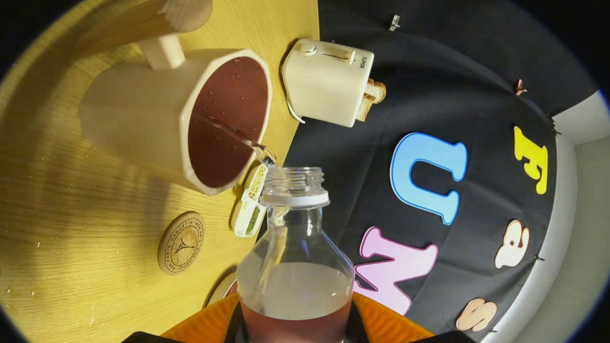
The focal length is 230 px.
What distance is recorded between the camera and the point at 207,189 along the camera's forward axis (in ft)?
0.293

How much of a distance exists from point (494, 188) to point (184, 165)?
3.180 feet

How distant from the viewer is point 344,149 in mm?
694

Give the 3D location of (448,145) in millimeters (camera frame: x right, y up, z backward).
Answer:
(505, 124, -687)

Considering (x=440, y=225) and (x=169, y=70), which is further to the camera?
(x=440, y=225)

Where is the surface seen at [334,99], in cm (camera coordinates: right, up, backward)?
(5.3, 15.3, -39.4)

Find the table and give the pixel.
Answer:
(60, 220)

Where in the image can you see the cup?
(178, 120)

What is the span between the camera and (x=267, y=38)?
304mm

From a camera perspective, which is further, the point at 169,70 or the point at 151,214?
the point at 151,214

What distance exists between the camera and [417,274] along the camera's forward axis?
23.89 inches

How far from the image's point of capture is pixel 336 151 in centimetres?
69.4

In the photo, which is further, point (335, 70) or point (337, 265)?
point (335, 70)

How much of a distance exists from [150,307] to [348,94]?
0.442m

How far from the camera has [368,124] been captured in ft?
2.327

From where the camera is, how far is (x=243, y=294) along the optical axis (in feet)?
0.305

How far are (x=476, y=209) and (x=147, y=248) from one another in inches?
35.81

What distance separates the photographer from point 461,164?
672mm

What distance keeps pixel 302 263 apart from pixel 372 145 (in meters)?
0.654
